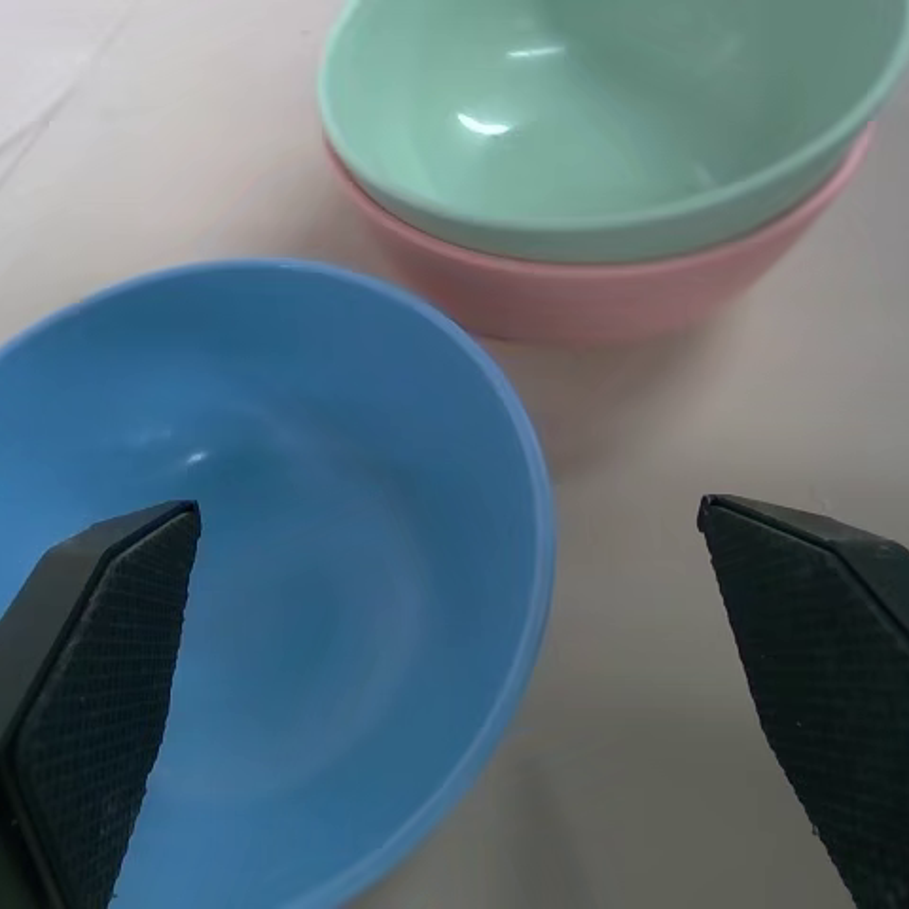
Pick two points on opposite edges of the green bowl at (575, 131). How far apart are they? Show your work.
Real span ≈ 11.3 cm
Endpoints: (326, 131), (860, 131)
Span in pixels = 860 - 326 = 534 px
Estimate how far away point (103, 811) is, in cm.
6.9
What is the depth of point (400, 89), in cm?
21.0
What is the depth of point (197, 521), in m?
0.101
